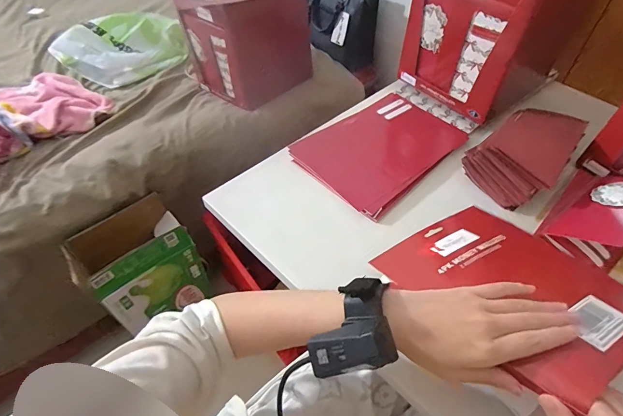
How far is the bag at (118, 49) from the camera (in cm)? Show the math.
Edge pixels: (61, 64), (181, 26)
Actual size ≈ 34.4 cm
Size in pixels = √((181 - 61)² + (64 - 26)²) = 126 px
Focal length ≈ 360 px
Distance from the camera = focal length × actual size / size in pixels = 360 × 34.4 / 126 = 98.3 cm
